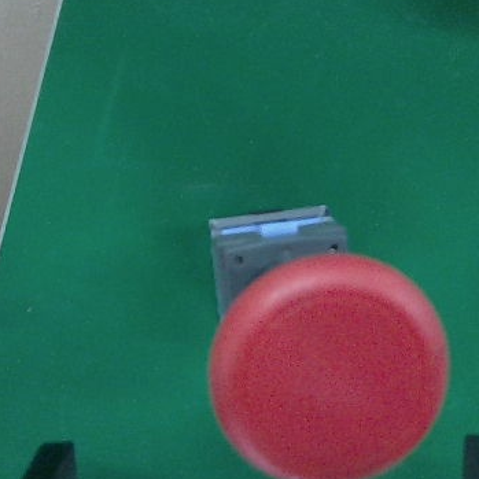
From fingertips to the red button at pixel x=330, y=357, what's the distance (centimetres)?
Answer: 5.0
